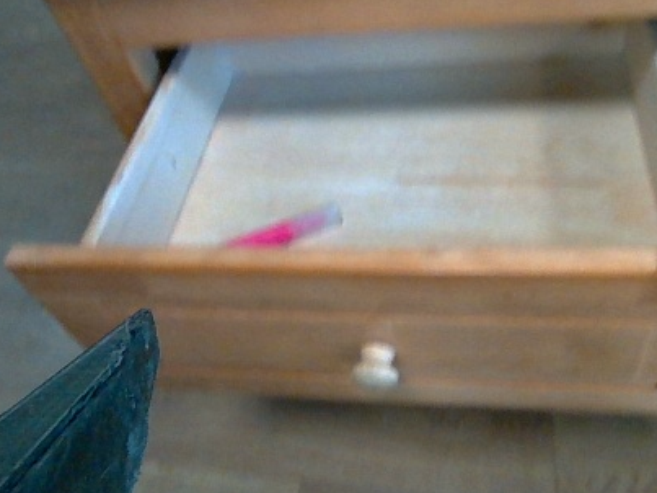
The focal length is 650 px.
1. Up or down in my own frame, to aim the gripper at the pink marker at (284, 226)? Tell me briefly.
Move down.
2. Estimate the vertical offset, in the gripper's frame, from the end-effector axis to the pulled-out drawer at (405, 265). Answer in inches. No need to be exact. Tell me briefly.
It's 4 in down.
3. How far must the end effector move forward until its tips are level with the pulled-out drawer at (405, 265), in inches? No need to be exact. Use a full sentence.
Along the tool axis, the pulled-out drawer at (405, 265) sits beyond the tool tip by 6 in.
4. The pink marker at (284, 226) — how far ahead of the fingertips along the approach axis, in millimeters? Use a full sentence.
Moving straight along its axis, the tool tip reaches the level of the pink marker at (284, 226) after 300 mm.
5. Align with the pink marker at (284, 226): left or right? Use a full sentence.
To reach the pink marker at (284, 226), the hand has to go left.
